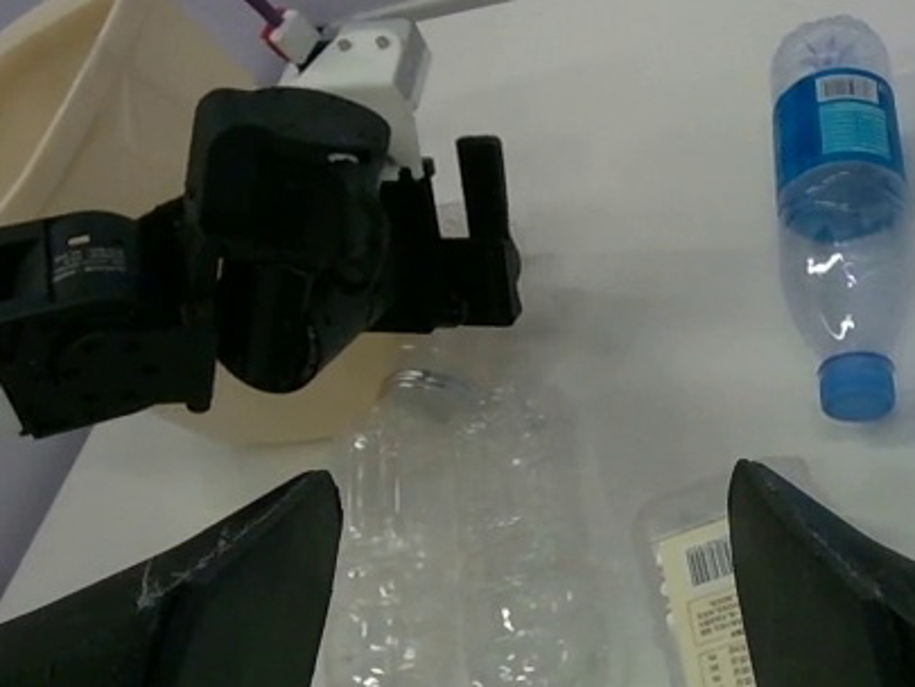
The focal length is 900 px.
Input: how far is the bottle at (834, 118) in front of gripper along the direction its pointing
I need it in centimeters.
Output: 29.0
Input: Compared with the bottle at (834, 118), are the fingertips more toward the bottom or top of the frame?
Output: bottom
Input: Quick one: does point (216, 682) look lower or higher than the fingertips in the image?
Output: lower
